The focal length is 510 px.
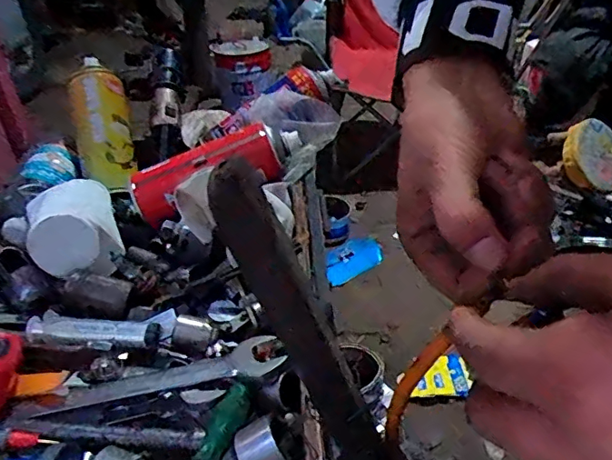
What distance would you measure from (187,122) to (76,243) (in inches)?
9.18

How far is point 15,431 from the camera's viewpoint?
1.180 ft

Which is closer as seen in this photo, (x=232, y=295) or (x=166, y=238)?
(x=232, y=295)

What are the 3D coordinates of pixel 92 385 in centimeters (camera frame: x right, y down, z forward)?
(-16.7, 12.1, 40.0)

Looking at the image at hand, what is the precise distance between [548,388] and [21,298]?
1.526ft

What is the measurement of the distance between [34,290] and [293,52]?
2.456m

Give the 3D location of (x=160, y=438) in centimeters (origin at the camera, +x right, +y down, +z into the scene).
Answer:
(-10.5, 15.0, 36.9)

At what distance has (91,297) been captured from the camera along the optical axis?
0.459 metres

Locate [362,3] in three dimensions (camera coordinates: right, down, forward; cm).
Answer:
(23.7, -94.7, 214.7)

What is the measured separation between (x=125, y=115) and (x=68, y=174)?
0.320ft

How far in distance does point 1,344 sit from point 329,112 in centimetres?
40.1

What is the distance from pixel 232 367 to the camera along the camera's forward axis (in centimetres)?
39.0

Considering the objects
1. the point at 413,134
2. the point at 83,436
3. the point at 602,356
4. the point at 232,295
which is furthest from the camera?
the point at 232,295

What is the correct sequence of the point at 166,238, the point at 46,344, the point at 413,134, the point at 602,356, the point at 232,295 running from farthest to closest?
the point at 166,238, the point at 232,295, the point at 46,344, the point at 413,134, the point at 602,356

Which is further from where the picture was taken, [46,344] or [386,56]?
[386,56]

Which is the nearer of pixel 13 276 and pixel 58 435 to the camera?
pixel 58 435

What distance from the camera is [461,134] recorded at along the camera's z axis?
236 millimetres

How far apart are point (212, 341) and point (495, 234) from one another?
0.285 m

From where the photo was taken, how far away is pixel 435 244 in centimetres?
24.8

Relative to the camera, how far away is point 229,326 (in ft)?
1.519

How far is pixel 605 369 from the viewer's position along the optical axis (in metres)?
0.131

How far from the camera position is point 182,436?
369 millimetres

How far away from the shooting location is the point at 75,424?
14.74 inches
